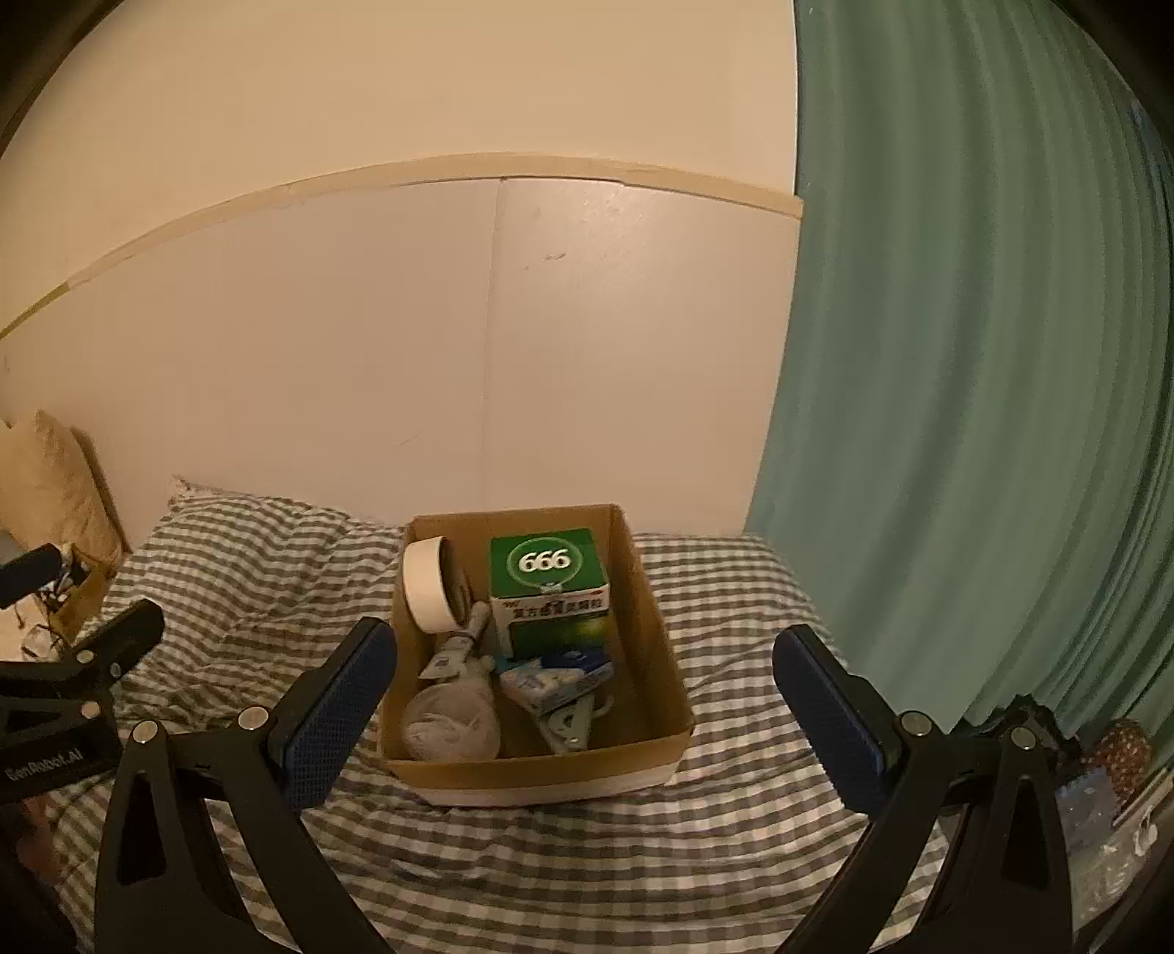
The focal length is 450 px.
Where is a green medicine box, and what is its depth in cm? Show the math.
Position in the image: (548, 581)
Endpoints: (489, 600), (609, 586)
Size in pixels = sqrt((609 - 489)^2 + (600 - 586)^2) = 121 px
Physical size: about 8.9 cm
Depth = focal length * physical size / size in pixels = 450 * 8.9 / 121 = 33.1 cm
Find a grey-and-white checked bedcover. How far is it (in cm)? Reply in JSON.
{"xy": [715, 859], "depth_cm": 21.4}
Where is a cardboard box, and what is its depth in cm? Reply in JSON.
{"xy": [507, 780], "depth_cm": 22.0}
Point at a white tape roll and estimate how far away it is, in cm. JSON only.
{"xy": [434, 577], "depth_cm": 31.3}
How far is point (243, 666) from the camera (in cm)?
33.2
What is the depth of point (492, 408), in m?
0.489
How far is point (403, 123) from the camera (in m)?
0.341
